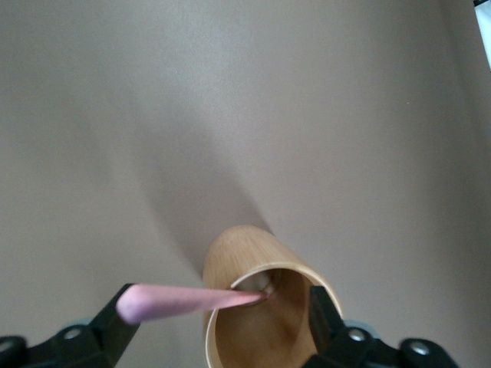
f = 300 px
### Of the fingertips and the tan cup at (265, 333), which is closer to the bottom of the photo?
The tan cup at (265, 333).

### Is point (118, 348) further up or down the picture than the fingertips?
Down.

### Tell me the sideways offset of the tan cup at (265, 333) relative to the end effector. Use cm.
Right by 2.5 centimeters.

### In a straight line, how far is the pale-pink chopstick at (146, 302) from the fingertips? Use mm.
65 millimeters.

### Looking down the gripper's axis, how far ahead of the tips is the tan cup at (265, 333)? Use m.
0.058 meters.

